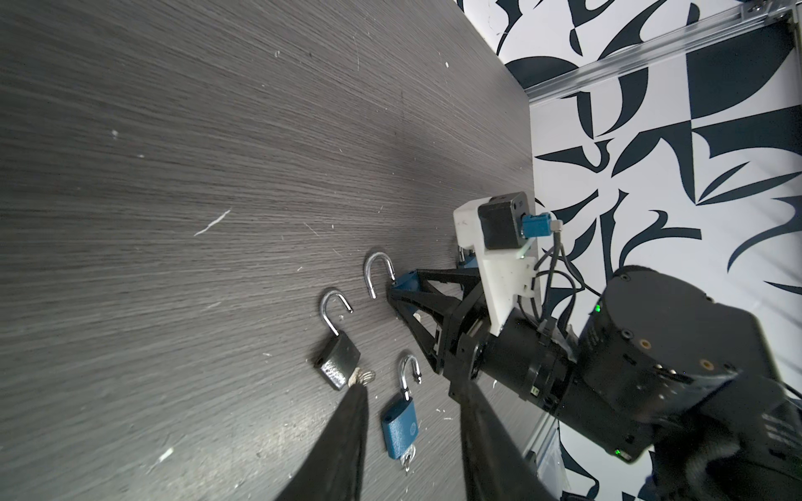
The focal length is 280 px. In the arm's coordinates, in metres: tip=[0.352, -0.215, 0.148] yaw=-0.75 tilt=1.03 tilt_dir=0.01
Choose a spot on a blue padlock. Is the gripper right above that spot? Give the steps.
Blue padlock: pixel (399, 420)
Going straight down, the gripper lands at: (245, 350)
Offset right in the picture ≈ 0.135 m
Offset up in the picture ≈ -0.078 m
Picture right, in the arm's axes = (cos(yaw), sin(yaw)) = (cos(-0.75), sin(-0.75)) = (0.732, -0.682)
Picture up, in the arm's axes = (-sin(yaw), cos(yaw)) = (0.682, 0.732)
Move = offset right × picture right + offset up × picture up = 0.135 × (0.732, -0.682) + (-0.078) × (0.682, 0.732) = (0.046, -0.149) m
Goal = tip + move = (0.352, -0.215) + (0.046, -0.149) = (0.398, -0.364) m
Distance to move = √(0.046² + (-0.149)²) = 0.156 m
Lined up (within 0.02 m)? 0.156 ≥ 0.02, so no
